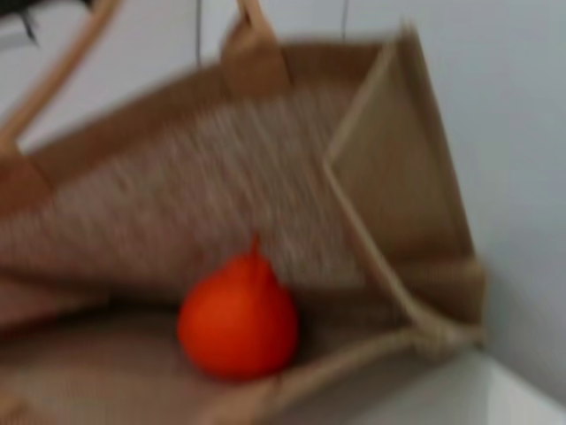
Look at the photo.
The segment joining the handbag at pixel [177, 178] and the point at [159, 100] has a length of 0.05 metres.
In camera coordinates, the handbag at pixel [177, 178] has a depth of 0.32 metres.
Depth comparison of the point at [53, 216] and the point at [63, 293]: the farther is the point at [63, 293].
Along the camera's viewing axis, the point at [193, 170] is 0.31 metres out.
